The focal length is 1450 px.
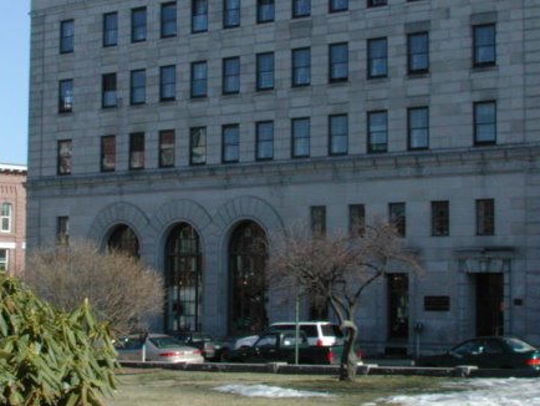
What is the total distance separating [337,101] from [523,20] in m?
10.4

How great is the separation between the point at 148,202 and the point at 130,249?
10.2ft

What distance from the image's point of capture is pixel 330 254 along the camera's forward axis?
188ft

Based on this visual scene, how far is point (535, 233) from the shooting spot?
60.9 meters

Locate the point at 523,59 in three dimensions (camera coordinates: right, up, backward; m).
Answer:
(10.74, 6.10, -61.35)

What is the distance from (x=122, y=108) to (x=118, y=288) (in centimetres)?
2226

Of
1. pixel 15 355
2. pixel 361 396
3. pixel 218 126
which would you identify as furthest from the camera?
pixel 218 126

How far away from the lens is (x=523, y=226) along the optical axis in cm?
6119

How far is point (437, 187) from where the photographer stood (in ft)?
210

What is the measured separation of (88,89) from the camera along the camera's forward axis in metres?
79.0

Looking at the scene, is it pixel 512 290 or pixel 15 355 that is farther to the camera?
pixel 512 290

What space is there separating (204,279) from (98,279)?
16.3 m

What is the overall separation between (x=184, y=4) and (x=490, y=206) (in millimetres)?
21146

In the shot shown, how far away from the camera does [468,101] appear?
6325cm

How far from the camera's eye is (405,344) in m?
64.2

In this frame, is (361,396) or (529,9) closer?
(361,396)

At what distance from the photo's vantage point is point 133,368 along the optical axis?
5072 centimetres

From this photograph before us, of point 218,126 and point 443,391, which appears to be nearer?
point 443,391

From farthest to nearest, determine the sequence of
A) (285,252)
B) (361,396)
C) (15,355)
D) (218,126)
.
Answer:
(218,126) → (285,252) → (361,396) → (15,355)

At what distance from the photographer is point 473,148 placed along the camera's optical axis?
62.9 m

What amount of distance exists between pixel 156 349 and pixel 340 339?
339 inches

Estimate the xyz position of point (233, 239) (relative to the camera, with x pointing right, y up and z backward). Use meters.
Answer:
(-1.84, -1.83, -72.39)

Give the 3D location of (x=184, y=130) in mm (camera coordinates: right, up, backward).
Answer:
(-4375, 3738, -74121)
